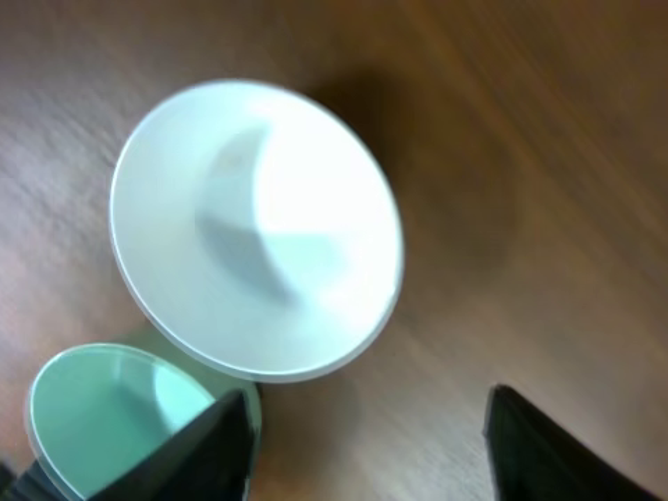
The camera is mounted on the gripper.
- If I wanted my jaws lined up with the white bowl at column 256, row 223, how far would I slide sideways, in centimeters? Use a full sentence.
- I need to move sideways to line up with the white bowl at column 256, row 223, and the move is 5.7 centimeters to the left.
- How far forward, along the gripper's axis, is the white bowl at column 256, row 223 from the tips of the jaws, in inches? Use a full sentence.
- Along the gripper's pointing direction, the white bowl at column 256, row 223 lies ahead of the fingertips by 5.3 inches.
